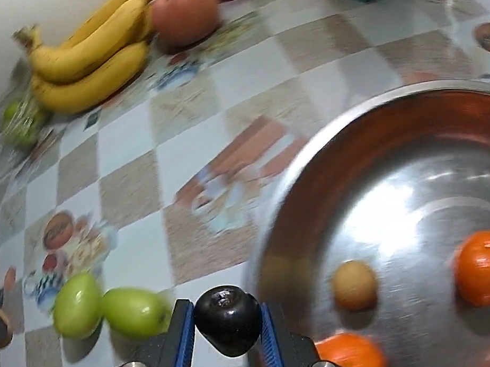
distance camera the oranges at <487, 268>

4.4 inches.

Estimate the dark plum at <228, 320>'s real width, not how big it looks in the image.

1.1 inches.

How far does the camera sit from the dark plum at <228, 320>?

4.4 inches.

